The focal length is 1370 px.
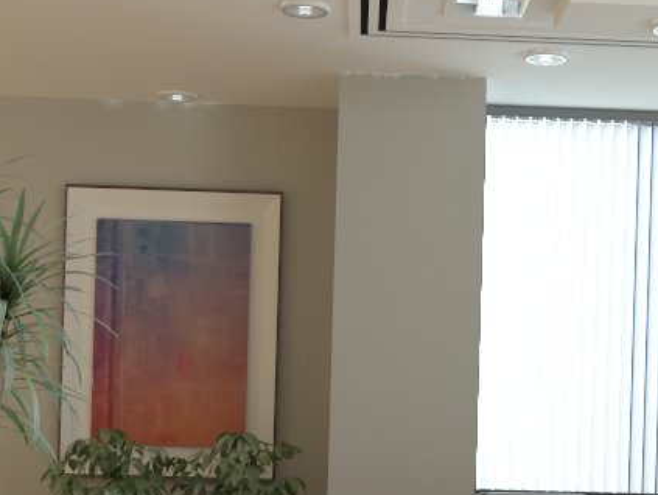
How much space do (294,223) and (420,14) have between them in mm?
2302

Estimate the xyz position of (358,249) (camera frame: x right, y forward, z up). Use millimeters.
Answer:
(161, 7420, -16)

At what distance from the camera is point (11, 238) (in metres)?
3.60

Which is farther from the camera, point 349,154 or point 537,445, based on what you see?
point 537,445

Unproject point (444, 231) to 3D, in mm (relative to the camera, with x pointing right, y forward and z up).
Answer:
(622, 7422, 85)

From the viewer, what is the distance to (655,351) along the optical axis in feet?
26.5

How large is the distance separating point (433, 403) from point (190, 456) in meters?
1.37

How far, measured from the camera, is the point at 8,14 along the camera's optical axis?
6698mm

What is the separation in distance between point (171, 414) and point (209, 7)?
9.16 feet

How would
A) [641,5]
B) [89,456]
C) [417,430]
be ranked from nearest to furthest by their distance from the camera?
[641,5] < [417,430] < [89,456]

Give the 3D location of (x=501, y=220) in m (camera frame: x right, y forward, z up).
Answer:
(1.03, 8.18, 0.16)

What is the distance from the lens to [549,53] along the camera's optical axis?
22.5 ft

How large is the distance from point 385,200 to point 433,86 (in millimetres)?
666

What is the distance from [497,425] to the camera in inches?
317

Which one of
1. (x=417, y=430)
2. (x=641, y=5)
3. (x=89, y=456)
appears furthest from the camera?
(x=89, y=456)

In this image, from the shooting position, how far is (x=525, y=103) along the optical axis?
8.09m

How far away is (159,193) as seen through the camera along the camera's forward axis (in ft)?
27.4

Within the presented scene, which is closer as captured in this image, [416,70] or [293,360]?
[416,70]

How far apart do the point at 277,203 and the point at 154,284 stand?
0.88 metres

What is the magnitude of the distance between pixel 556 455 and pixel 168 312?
97.2 inches

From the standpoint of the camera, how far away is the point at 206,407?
8.23 meters

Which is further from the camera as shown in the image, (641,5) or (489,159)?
(489,159)

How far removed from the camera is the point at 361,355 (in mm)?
7358
